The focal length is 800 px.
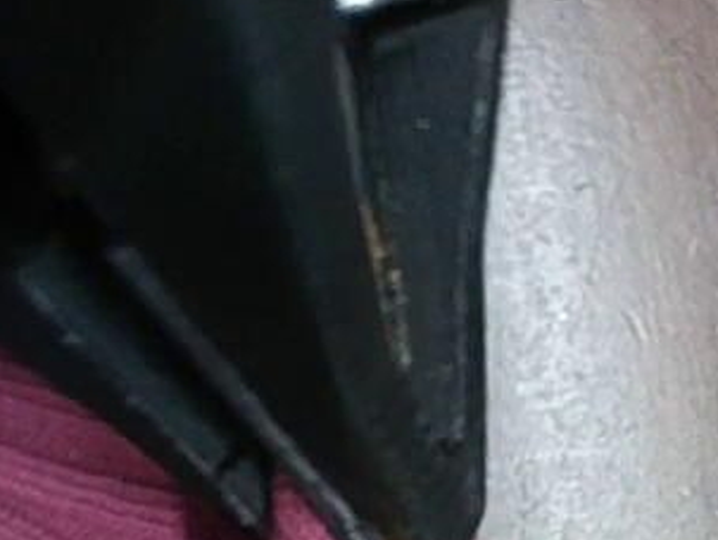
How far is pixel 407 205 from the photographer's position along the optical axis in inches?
3.21

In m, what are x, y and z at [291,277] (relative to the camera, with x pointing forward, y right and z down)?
(0.054, -0.005, 0.000)

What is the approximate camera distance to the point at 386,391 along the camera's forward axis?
0.220ft

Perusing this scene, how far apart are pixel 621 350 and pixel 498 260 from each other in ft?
0.077

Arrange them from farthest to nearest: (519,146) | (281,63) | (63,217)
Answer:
(519,146) → (63,217) → (281,63)

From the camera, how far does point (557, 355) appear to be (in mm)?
115

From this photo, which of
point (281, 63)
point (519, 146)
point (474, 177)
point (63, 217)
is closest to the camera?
point (281, 63)

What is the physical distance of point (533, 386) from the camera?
0.113 metres

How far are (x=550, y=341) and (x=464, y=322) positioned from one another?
34mm

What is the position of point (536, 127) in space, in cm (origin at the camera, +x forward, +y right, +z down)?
(12.3, 2.8, -2.2)

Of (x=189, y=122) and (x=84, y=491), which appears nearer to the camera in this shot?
(x=189, y=122)

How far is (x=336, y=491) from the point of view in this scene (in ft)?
0.243

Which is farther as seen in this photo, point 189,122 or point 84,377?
point 84,377

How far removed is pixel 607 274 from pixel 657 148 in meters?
0.025

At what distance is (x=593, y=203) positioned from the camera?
121 millimetres

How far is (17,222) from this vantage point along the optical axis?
0.062m

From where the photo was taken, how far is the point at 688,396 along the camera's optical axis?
11.7cm

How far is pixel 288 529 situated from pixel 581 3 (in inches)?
3.94

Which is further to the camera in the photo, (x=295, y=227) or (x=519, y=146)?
(x=519, y=146)

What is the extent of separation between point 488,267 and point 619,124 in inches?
1.36

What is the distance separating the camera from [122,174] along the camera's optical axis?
5.0 cm

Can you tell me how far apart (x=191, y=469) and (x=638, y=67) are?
0.325ft

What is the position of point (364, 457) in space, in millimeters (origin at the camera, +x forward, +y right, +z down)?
(69, 1, 16)
